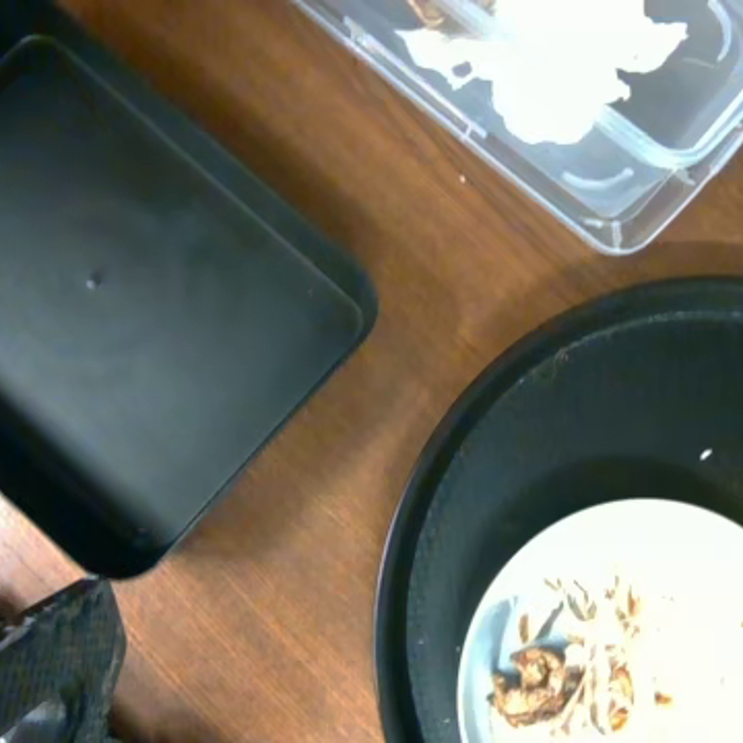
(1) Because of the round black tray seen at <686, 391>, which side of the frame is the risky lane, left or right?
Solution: right
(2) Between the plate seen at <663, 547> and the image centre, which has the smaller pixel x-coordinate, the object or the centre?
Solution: the centre
